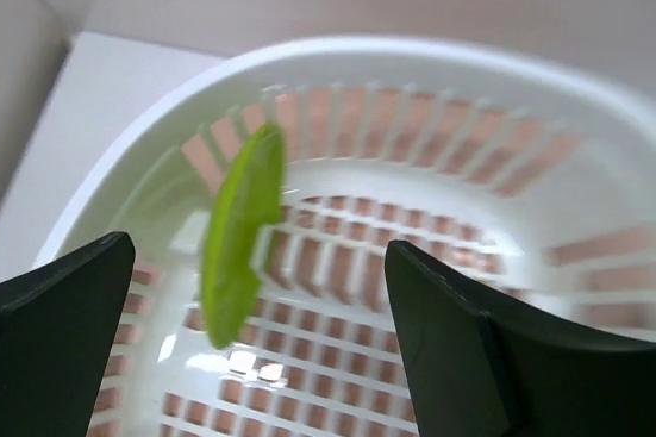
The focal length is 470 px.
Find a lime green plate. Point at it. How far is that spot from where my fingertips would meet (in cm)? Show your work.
Where the fingertips would meet: at (255, 245), depth: about 14.9 cm
Lime green plate: at (249, 174), depth: about 26.9 cm
Forward = object depth - fingertip depth = 26.9 - 14.9 = 12.0 cm
Right of the fingertips: about -0.9 cm
Down from the fingertips: about -2.8 cm
Distance = sqrt(forward^2 + right^2 + down^2) = sqrt(12.0^2 + (-0.9)^2 + (-2.8)^2) = 12.4 cm
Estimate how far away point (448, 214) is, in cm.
38.4
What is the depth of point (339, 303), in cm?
35.9
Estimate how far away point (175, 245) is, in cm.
34.6
